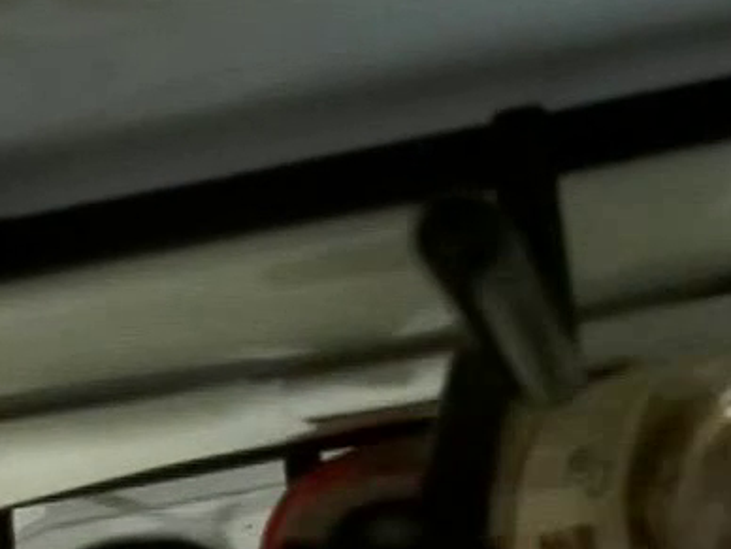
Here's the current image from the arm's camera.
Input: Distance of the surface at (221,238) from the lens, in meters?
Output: Maybe 0.146 meters.
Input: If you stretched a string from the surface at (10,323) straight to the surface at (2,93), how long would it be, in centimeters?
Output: That's roughly 3.7 centimeters.
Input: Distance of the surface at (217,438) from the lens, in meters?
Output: Around 0.197 meters.
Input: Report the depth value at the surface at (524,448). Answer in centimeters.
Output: About 17.3 centimeters from the camera.
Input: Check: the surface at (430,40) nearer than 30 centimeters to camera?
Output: yep
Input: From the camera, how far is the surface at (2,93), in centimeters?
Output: It's 13.3 centimeters away.
